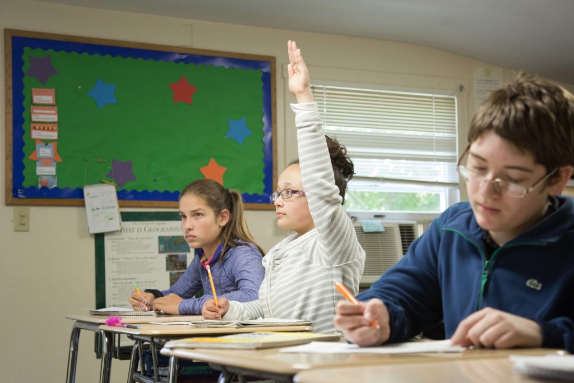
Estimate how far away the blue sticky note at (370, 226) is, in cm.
419.9
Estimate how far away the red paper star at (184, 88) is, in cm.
392.2
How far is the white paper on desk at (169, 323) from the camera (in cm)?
178.5
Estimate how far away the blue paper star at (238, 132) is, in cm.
400.8
